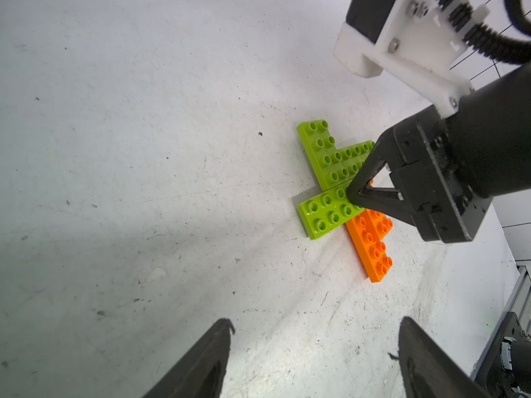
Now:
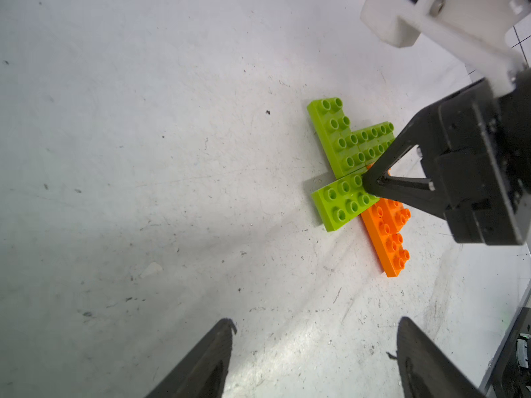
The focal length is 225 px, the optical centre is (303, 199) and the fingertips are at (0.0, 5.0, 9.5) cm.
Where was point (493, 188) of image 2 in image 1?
[441, 193]
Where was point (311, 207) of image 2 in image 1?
[299, 218]
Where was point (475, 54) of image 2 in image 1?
[424, 84]
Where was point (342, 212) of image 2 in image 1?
[323, 222]
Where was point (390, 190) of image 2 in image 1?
[369, 201]
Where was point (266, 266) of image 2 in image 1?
[258, 271]
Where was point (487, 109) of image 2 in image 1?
[433, 129]
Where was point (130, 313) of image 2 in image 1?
[137, 313]
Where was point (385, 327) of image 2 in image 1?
[370, 328]
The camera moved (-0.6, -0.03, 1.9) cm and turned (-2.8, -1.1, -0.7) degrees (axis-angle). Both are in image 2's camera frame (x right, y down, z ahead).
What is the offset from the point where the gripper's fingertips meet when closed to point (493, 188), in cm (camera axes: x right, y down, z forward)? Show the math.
Match in image 1: (441, 193)
Lens distortion: small
Corrected for the turn = (441, 193) rotated by (2.8, 1.1, 0.7) degrees = (447, 184)
Parallax in x = 447 - 493 = -46 px
Pixels from centre = 447 - 303 = 144 px
Depth = (focal length * move right - pixels from centre * move ahead) / parallax = (225 * (-0.6) - 144 * 1.9) / (-46) = (-135 - 273.6) / (-46) = -408.6 / (-46) = 8.9 cm
Right of the camera = (x - centre x) * depth / focal length = (493 - 303) * 8.9 / 225 = 7.5 cm
Down from the camera = (y - centre y) * depth / focal length = (188 - 199) * 8.9 / 225 = -0.4 cm
Offset = (right, down, depth) - fingertips = (7.5, -0.4, 8.9) - (0.0, 5.0, 9.5) = (7.5, -5.4, -0.6) cm
Between the fingers? no
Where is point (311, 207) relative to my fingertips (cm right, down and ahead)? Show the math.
Match in image 1: (299, 218)
Lens distortion: small
Corrected for the turn = (299, 218) rotated by (2.8, 1.1, 0.7) degrees = (303, 207)
Parallax in x = 303 - 311 = -8 px, too small to triangulate
Estimated depth ~ 18.0 cm
Right of the camera = (x - centre x) * depth / focal length = (311 - 303) * 18.0 / 225 = 0.6 cm
Down from the camera = (y - centre y) * depth / focal length = (207 - 199) * 18.0 / 225 = 0.6 cm
Offset = (right, down, depth) - fingertips = (0.6, 0.6, 18.0) - (0.0, 5.0, 9.5) = (0.6, -4.4, 8.5) cm
Between the fingers? no
